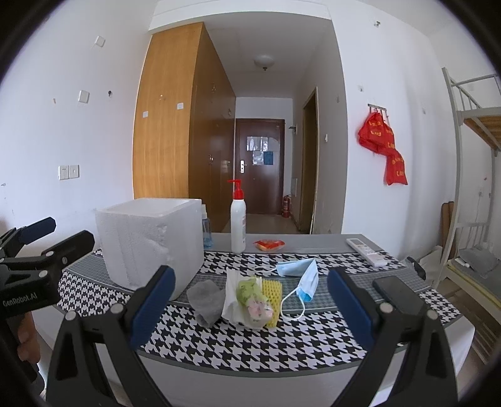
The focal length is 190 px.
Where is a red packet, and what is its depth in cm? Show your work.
Position in the image: (269, 244)
Endpoints: (255, 245), (284, 245)
Apparent size = 284 - 255 = 29 px
Actual size ≈ 8.4 cm
Distance from the camera = focal length × actual size / apparent size = 190 × 8.4 / 29 = 55.0 cm
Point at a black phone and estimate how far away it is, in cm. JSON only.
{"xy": [398, 293], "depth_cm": 27.8}
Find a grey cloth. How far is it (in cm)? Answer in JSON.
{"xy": [205, 299], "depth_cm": 29.4}
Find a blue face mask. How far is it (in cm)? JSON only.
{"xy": [309, 276], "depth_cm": 35.1}
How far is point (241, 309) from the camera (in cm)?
25.4
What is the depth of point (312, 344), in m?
0.22
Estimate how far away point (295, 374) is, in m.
0.17
